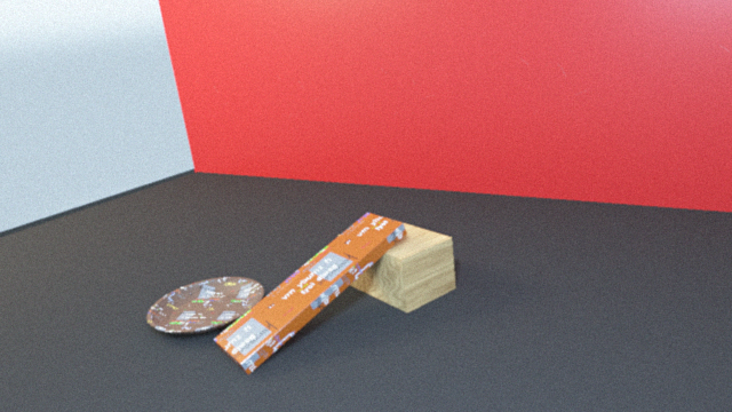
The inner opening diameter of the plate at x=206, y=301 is 128 mm.
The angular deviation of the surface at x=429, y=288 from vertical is 0°.
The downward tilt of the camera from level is 18°.
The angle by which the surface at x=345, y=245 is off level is 20°.
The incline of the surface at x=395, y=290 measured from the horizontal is 90°.
